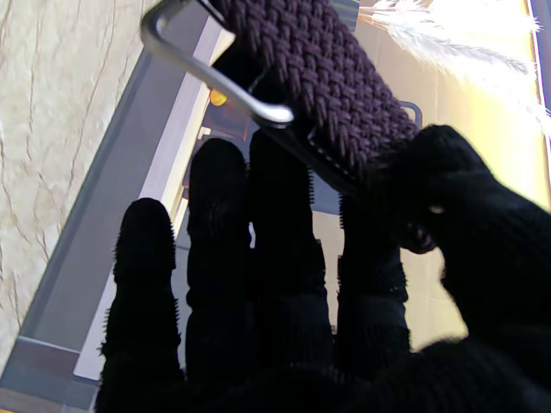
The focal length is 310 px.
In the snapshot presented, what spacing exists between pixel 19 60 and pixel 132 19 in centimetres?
23.0

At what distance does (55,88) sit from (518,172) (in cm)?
59.7

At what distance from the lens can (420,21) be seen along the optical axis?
53.3 cm

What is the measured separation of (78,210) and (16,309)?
0.14m

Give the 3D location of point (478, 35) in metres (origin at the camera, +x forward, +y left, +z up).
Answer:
(0.522, -0.346, 0.292)

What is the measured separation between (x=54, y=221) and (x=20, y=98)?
0.524ft

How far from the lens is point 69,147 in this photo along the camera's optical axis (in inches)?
15.68

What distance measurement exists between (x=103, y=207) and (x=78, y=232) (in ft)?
0.14

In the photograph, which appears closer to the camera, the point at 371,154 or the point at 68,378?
the point at 371,154

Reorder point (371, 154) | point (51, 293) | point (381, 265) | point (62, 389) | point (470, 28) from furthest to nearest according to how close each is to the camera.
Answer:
1. point (470, 28)
2. point (51, 293)
3. point (62, 389)
4. point (381, 265)
5. point (371, 154)

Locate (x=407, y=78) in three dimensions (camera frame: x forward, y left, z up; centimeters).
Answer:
(48.8, -20.8, 20.1)

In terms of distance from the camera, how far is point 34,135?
33.8cm

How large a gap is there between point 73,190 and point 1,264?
12.7 cm

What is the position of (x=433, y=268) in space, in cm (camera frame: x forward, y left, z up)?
(38.7, -19.7, -7.8)

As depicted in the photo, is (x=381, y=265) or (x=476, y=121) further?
(x=476, y=121)

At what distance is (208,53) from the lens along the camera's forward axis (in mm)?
516

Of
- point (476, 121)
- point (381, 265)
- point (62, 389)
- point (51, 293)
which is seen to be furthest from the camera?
point (476, 121)

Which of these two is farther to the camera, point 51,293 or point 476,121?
point 476,121

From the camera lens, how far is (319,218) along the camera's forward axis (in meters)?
0.41

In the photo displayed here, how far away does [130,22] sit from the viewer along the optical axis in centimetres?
47.0

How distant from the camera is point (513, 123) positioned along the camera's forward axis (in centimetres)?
45.8

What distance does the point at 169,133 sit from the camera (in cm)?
46.5

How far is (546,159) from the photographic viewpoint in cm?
43.5
